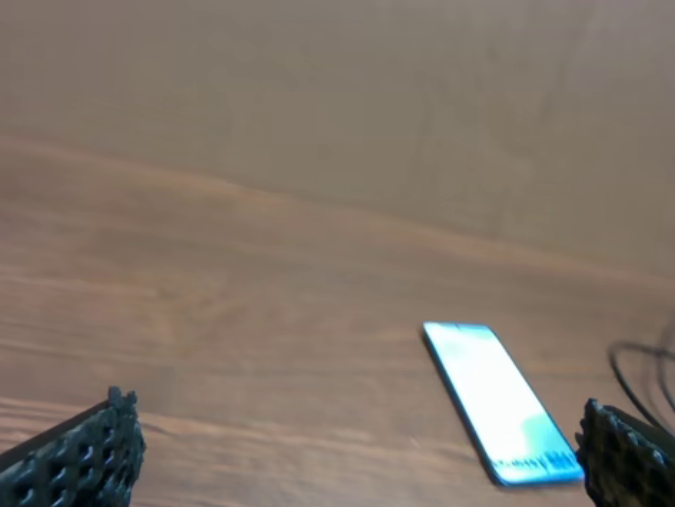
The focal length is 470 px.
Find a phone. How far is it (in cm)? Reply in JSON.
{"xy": [526, 453], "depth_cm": 32.3}
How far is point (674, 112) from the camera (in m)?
0.62
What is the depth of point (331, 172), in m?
0.60
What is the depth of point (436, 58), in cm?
55.0
